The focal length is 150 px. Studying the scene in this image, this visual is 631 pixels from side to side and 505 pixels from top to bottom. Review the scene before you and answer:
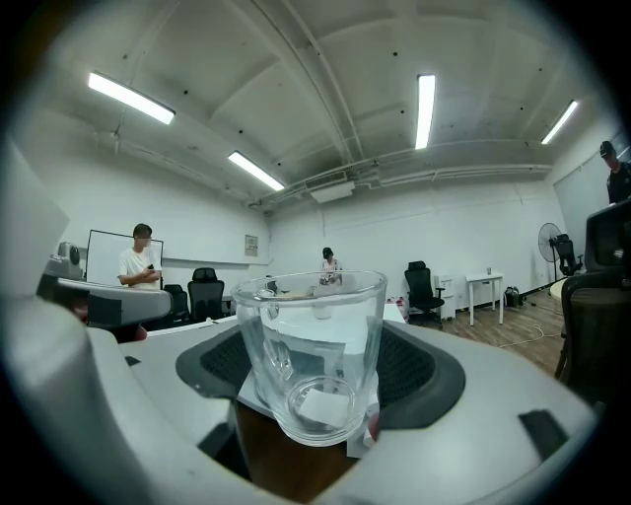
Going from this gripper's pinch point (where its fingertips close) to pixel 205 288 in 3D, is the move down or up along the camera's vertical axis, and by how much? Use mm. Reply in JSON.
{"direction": "down", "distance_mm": 492}

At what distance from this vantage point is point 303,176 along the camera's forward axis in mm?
3485

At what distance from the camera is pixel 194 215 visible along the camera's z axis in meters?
2.53

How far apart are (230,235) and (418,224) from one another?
431.0cm

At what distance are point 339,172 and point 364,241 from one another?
158.2cm

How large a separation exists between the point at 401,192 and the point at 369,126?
160.0 centimetres

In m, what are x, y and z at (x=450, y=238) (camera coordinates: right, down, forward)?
(2.761, -0.234, 2.488)

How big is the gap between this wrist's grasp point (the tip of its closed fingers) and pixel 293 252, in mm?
4022

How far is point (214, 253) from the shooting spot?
9.531 ft

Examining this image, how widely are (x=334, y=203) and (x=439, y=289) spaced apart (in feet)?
9.80

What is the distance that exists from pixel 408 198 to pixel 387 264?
157.1cm

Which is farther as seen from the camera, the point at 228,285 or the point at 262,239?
the point at 262,239

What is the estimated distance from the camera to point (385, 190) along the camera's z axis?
320.6cm

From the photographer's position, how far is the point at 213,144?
6.619ft

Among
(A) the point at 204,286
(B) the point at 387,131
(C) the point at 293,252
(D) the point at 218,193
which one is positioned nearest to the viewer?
(A) the point at 204,286

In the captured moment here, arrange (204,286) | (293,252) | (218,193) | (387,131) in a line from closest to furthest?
1. (204,286)
2. (387,131)
3. (218,193)
4. (293,252)

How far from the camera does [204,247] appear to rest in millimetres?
2704

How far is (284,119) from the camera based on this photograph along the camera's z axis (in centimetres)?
195.3

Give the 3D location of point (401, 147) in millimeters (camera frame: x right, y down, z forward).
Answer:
(1936, -2328, 2745)

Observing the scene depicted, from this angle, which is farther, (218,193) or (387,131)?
(218,193)

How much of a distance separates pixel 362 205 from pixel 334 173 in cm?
108.2

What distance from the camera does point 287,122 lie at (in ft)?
6.64

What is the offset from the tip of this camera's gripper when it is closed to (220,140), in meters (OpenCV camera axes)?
(-1.557, -1.823, 1.748)

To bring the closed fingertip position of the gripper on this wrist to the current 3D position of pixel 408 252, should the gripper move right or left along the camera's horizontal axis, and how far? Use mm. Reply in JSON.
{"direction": "right", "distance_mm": 1934}

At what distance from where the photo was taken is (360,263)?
10.709 feet

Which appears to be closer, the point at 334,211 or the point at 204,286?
the point at 204,286

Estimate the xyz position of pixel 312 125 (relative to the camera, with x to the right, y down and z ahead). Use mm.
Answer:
(-82, -2131, 2140)
